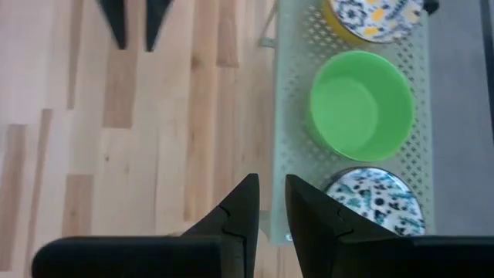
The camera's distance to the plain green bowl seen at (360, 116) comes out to 0.305 metres.
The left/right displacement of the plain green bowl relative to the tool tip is 0.128 metres to the right.
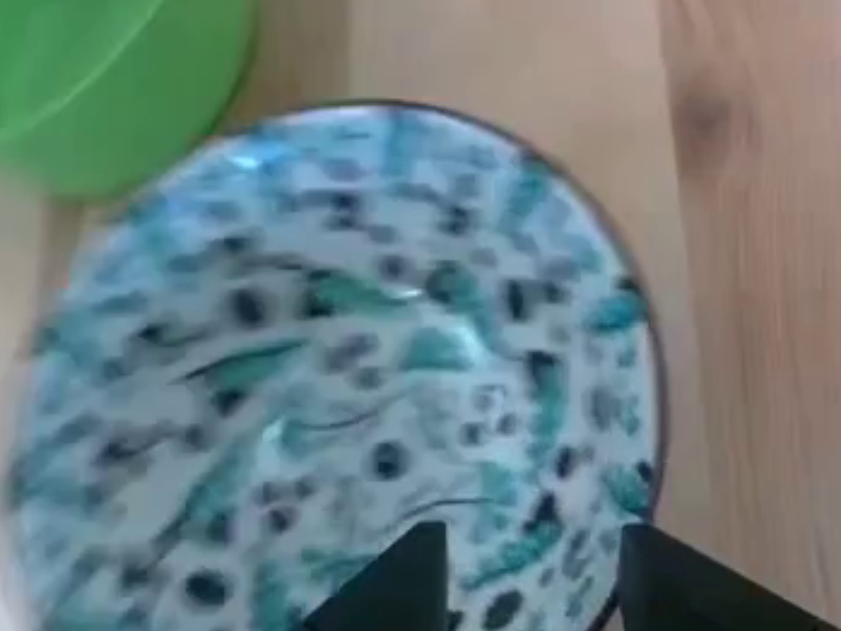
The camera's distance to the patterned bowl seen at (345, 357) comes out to 0.172 metres.
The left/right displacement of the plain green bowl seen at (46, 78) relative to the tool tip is 0.149 metres to the left.
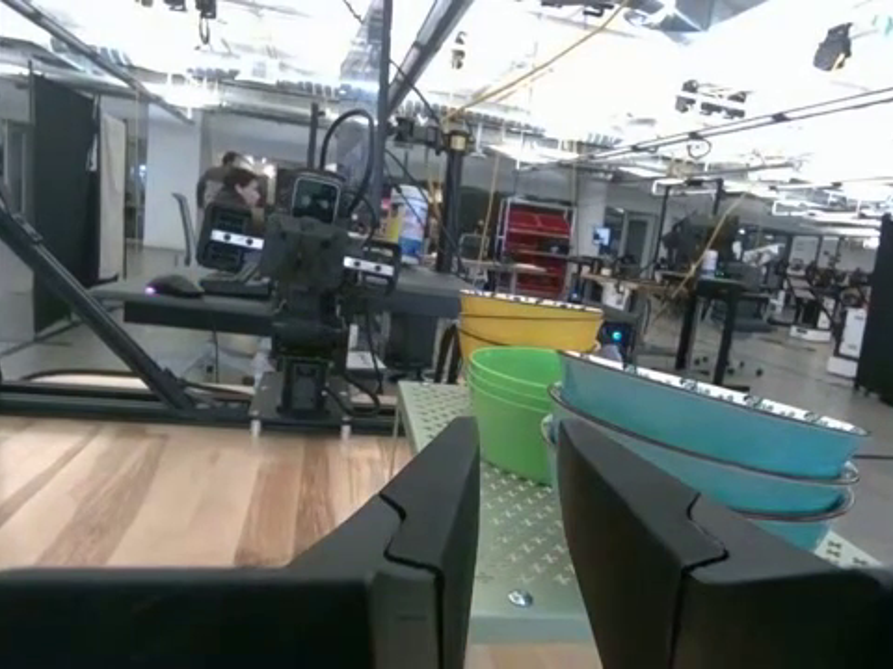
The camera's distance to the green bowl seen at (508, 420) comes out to 0.335 metres.
